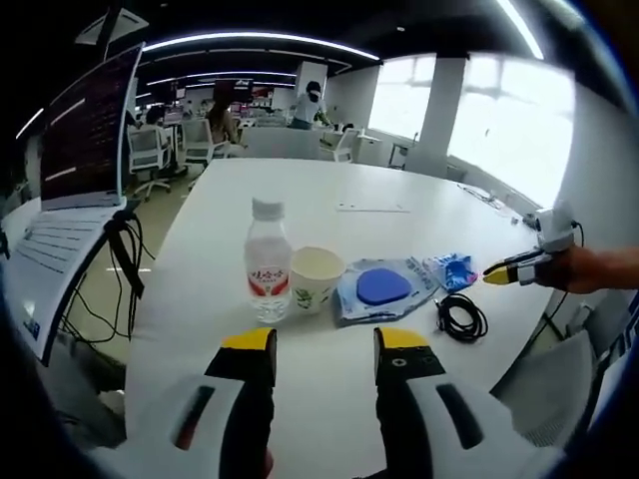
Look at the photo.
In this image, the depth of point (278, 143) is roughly 1103 mm.
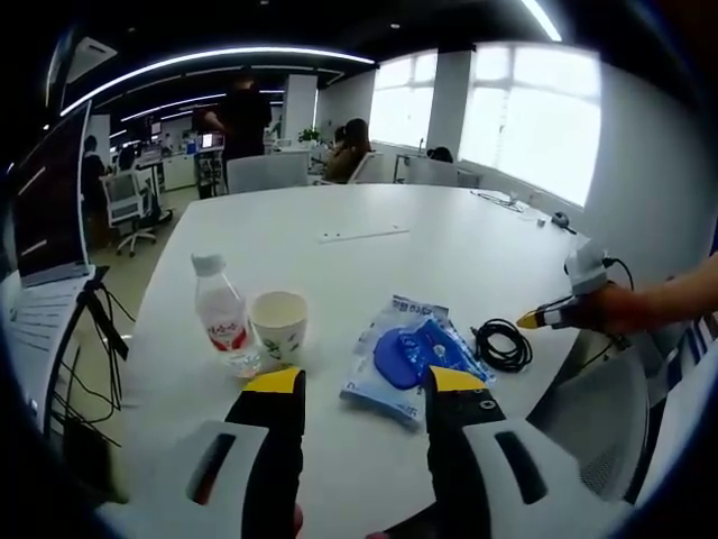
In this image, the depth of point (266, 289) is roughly 417 mm.
